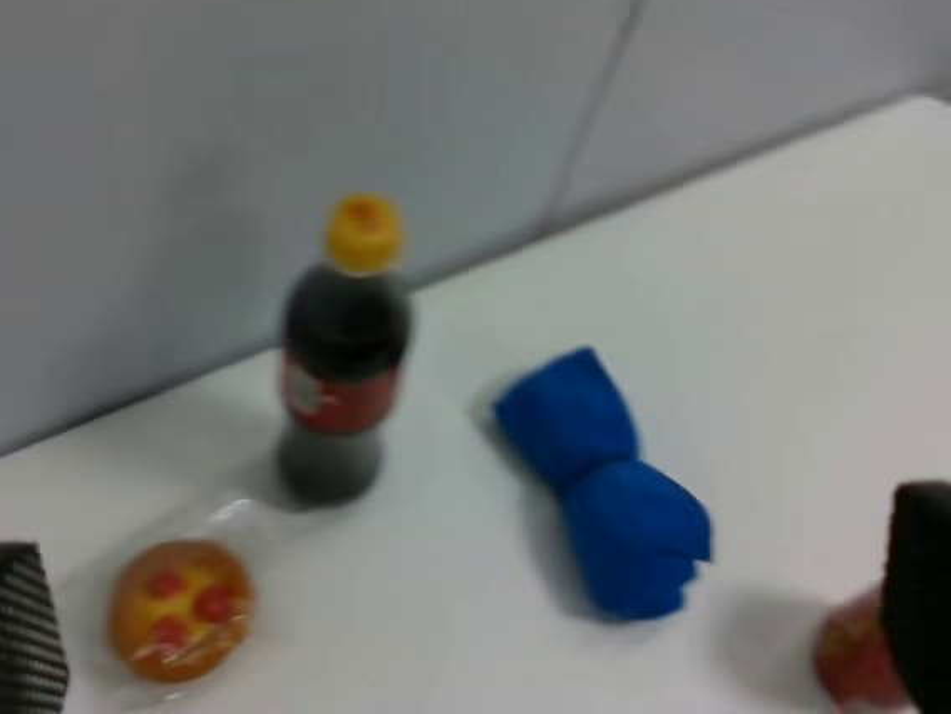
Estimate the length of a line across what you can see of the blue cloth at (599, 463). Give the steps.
True size ~ 14.8 cm
Opposite edges: (547, 364), (677, 608)
Apparent size = sqrt((677 - 547)**2 + (608 - 364)**2) = 276 px
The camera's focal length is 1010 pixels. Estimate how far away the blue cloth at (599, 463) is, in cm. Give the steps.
Depth = focal length * true size / apparent size = 1010 * 14.8 / 276 = 54.2 cm
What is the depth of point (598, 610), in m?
0.555
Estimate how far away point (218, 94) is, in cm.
44.4
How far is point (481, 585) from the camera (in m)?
0.555
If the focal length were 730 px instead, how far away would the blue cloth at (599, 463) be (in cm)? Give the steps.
Depth = focal length * true size / apparent size = 730 * 14.8 / 276 = 39.1 cm
